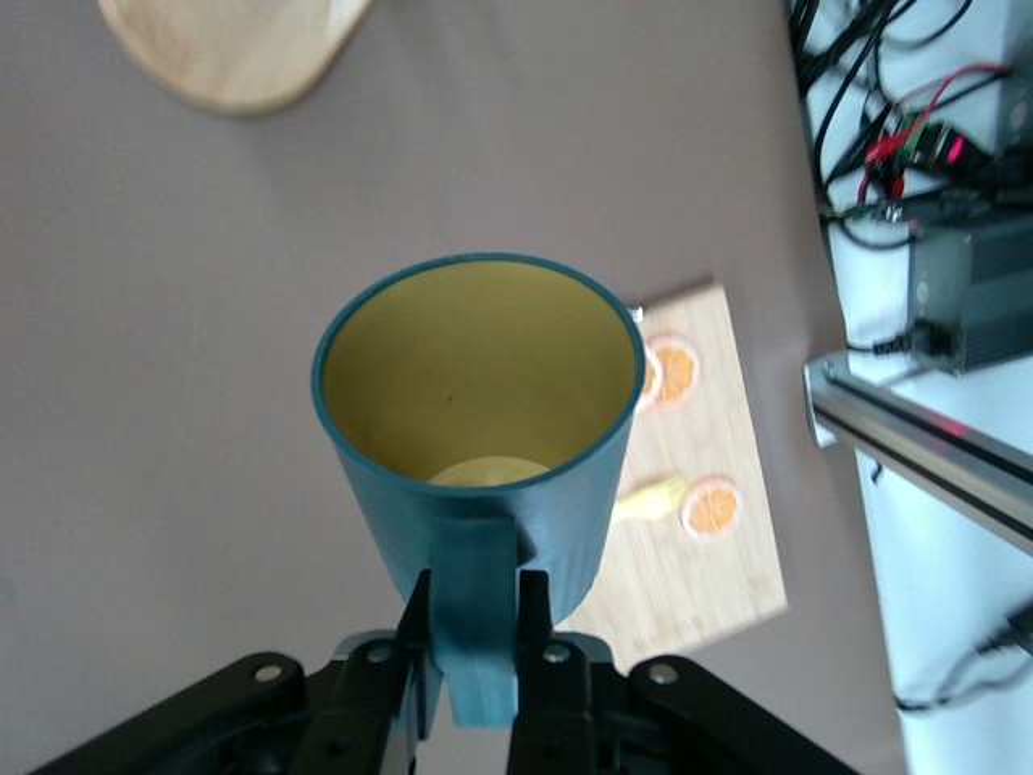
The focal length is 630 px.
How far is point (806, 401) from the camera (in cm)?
53.6
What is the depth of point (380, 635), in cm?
12.7
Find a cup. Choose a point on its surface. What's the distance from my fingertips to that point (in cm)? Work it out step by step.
Where the fingertips would meet: at (482, 631), depth ≈ 16.4 cm
Cup: at (478, 380), depth ≈ 21.5 cm
Forward = object depth − fingertip depth = 21.5 − 16.4 = 5.1 cm
Right of the fingertips ≈ -0.4 cm
Down from the fingertips ≈ -6.7 cm
Straight-line distance = √(forward² + right² + down²) = √(5.1² + (-0.4)² + (-6.7)²) = 8.4 cm
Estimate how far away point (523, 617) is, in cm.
13.6
